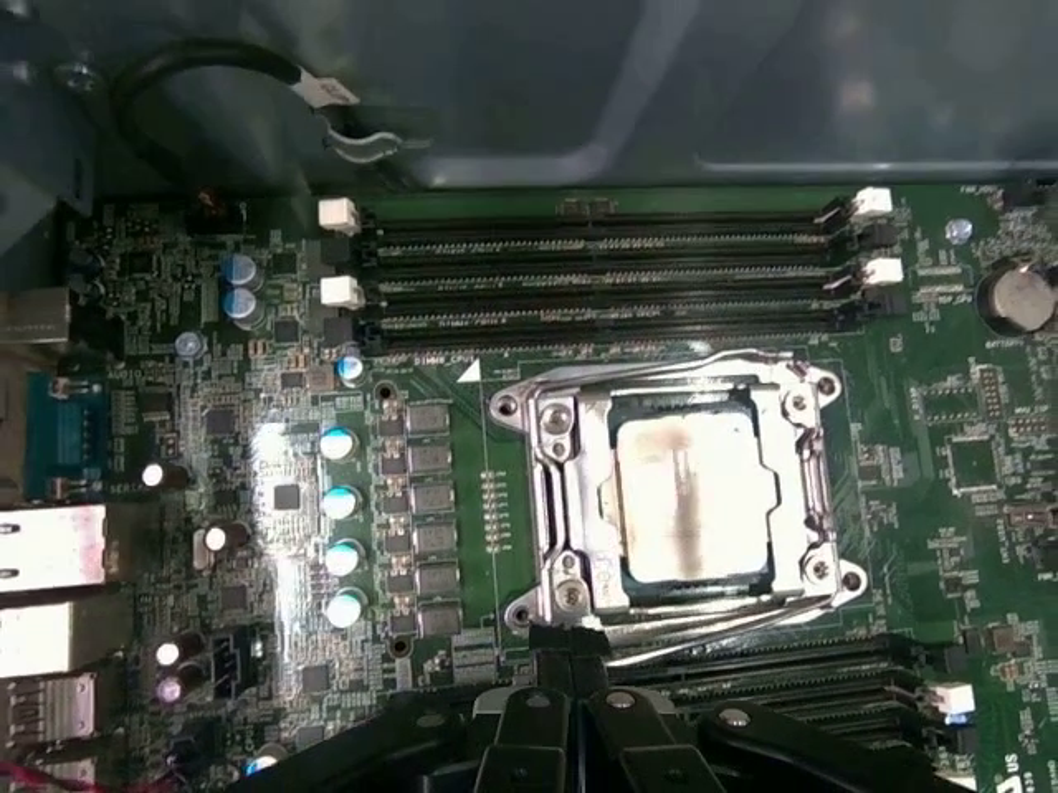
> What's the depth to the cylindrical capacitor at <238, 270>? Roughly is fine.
About 0.17 m.
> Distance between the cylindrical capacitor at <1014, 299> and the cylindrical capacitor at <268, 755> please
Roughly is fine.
About 0.25 m.
